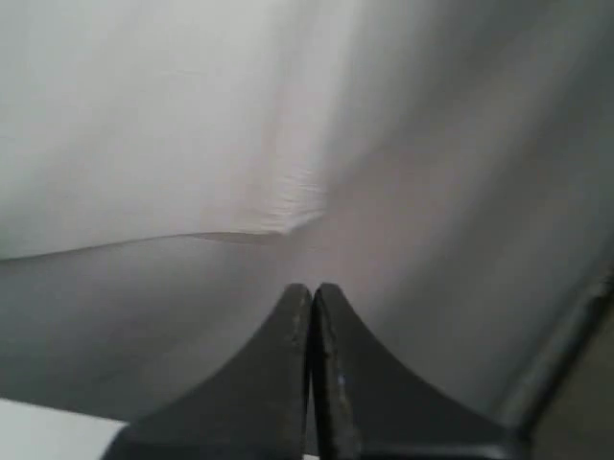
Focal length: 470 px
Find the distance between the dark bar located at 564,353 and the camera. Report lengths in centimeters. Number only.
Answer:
88.8
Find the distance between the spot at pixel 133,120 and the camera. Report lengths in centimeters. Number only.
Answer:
64.5
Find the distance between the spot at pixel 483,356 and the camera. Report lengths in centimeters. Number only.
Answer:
91.5
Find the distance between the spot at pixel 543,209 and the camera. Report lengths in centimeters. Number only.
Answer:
78.7
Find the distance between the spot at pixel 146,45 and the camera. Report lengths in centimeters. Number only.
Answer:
60.6
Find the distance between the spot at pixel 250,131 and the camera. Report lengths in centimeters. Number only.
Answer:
66.1
